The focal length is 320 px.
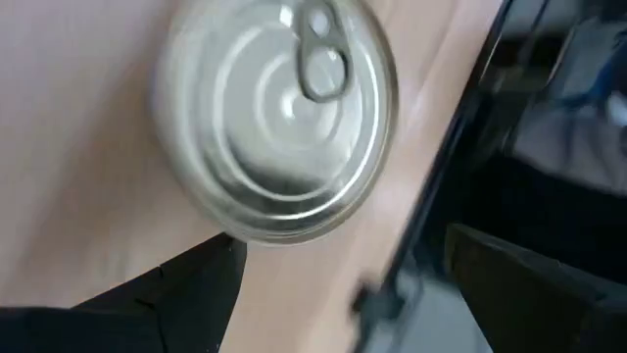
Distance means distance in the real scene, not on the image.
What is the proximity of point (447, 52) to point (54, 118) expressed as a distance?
0.647 feet

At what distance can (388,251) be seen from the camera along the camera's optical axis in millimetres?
204

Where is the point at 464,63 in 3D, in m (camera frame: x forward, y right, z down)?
(0.208, 0.098, -0.077)

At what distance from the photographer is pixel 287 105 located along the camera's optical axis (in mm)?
127

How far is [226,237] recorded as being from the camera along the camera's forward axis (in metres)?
0.09

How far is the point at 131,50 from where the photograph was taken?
0.10 meters

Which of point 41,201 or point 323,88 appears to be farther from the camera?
point 323,88

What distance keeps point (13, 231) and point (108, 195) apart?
2.5 centimetres

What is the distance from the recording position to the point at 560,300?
0.205 feet

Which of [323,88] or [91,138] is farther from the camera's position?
[323,88]

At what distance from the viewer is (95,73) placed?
9.5 centimetres

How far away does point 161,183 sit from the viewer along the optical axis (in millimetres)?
113

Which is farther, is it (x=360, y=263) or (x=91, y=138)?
(x=360, y=263)

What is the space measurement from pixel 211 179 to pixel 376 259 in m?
0.12

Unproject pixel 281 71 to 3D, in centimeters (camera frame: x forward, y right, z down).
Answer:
(12.3, -1.3, -4.2)

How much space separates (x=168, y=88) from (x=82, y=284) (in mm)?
72

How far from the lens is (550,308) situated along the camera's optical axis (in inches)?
2.57

